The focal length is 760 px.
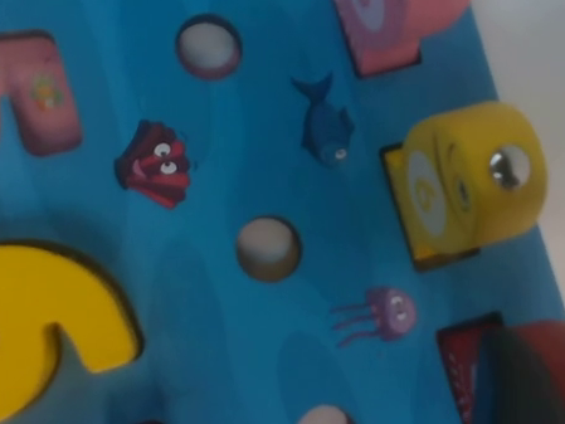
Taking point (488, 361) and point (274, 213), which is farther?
point (274, 213)

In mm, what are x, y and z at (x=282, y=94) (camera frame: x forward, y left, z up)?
(148, 0, 23)

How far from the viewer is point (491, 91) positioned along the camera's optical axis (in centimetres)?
15.3

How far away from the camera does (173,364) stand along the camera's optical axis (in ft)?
0.452

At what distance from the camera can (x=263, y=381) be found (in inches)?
5.48

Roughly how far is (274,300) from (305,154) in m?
0.029

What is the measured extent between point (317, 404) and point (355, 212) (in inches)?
1.46

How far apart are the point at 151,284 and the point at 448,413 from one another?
0.199 ft

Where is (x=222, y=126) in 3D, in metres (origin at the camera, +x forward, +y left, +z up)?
(0.145, 0.011, 0.016)

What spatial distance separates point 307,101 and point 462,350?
56mm

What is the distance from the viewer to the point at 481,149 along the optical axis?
0.117 metres

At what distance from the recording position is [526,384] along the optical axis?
0.091m

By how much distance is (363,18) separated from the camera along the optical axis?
141mm

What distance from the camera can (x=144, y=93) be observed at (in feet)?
0.475

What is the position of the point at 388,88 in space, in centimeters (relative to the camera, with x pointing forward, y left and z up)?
(15.0, -2.1, 2.4)

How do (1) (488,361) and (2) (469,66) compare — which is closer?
(1) (488,361)

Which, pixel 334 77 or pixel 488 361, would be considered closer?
pixel 488 361

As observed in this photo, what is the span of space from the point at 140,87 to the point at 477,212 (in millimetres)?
68

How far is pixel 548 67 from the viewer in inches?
6.58

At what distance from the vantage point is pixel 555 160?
0.164 metres

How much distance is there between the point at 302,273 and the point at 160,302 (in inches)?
1.05
